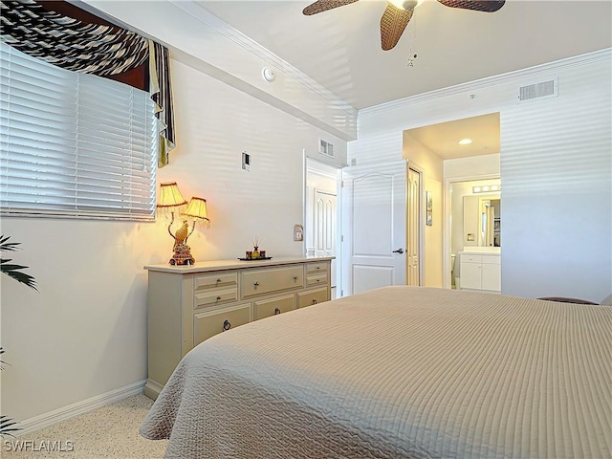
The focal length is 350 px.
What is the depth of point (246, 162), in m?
3.332
